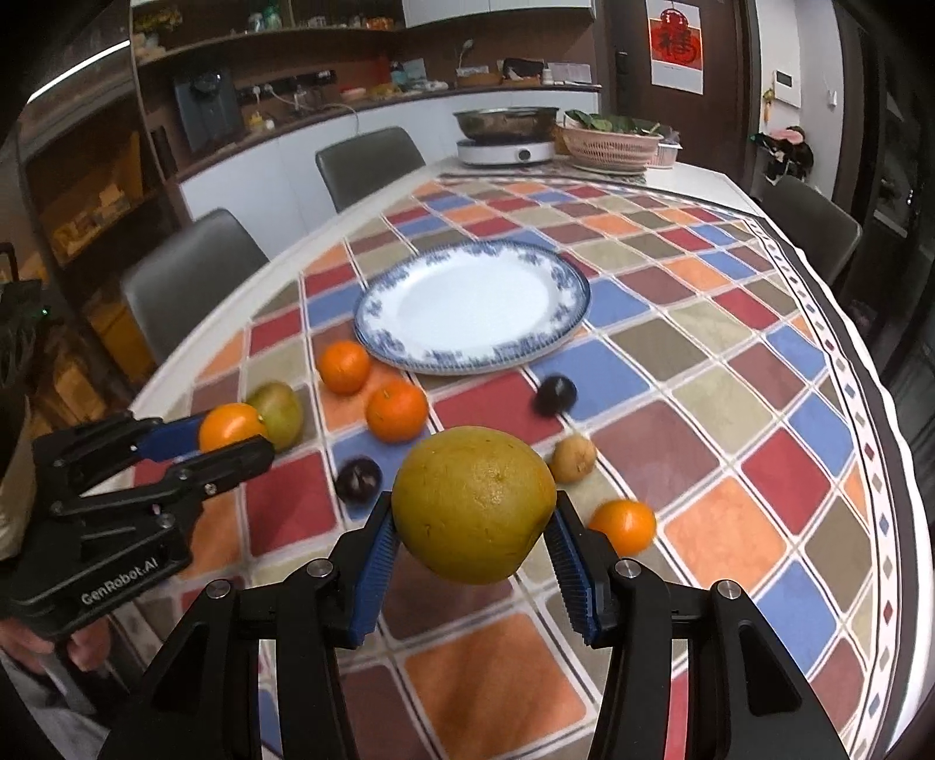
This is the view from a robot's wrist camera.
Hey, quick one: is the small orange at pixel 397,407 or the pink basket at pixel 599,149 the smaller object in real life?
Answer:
the small orange
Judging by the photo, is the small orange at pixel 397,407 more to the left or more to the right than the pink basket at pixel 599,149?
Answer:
left
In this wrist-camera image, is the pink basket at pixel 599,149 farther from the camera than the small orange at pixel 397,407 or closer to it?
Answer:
farther
